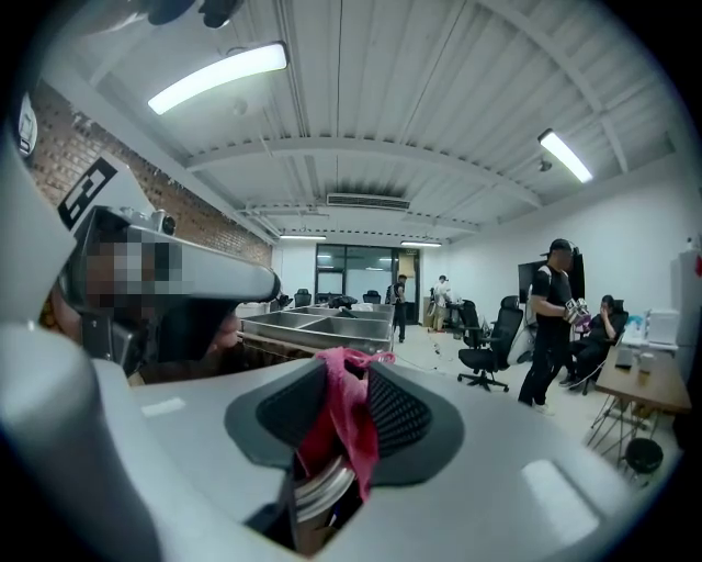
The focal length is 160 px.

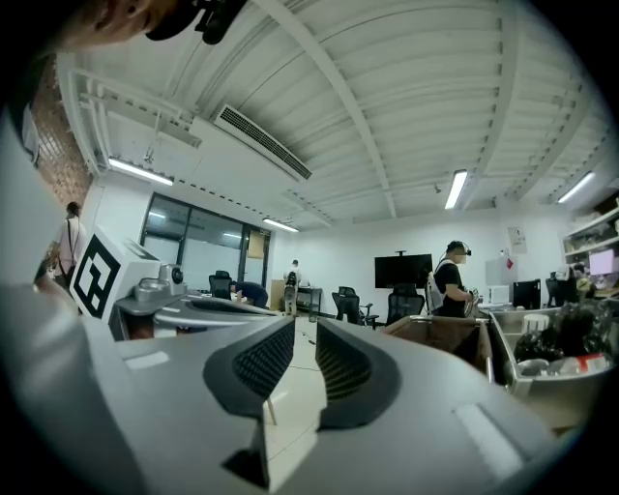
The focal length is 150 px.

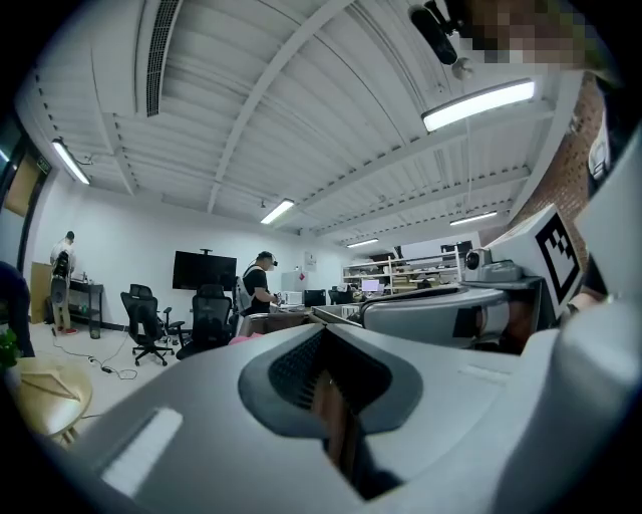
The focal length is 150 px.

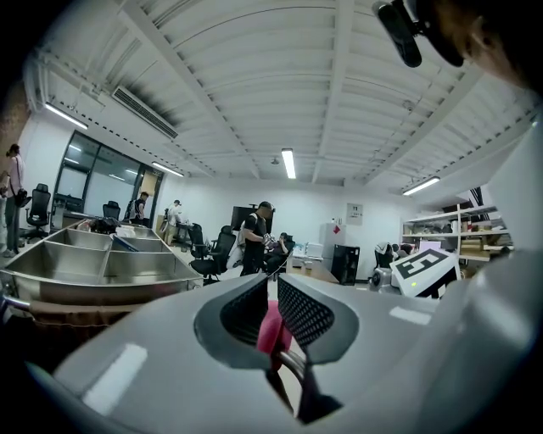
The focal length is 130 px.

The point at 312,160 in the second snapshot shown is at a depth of 2.54 m.
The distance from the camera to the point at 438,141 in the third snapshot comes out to 1.58 m.
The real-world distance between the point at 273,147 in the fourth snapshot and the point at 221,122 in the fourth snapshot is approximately 1.28 m.
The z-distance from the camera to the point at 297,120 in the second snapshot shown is 1.83 m.
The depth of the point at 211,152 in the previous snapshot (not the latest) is 1.85 m.
